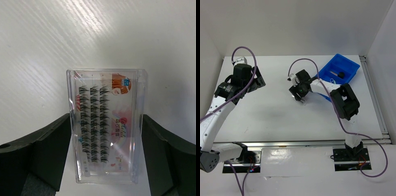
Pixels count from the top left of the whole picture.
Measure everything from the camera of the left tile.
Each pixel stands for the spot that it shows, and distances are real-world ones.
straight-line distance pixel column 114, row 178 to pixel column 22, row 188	117 millimeters
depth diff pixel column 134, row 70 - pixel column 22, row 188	58 millimeters
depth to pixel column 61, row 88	144 millimeters
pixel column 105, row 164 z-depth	163 millimeters
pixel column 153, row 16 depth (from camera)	117 millimeters
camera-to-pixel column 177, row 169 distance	61 millimeters
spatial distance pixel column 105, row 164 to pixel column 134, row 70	98 millimeters
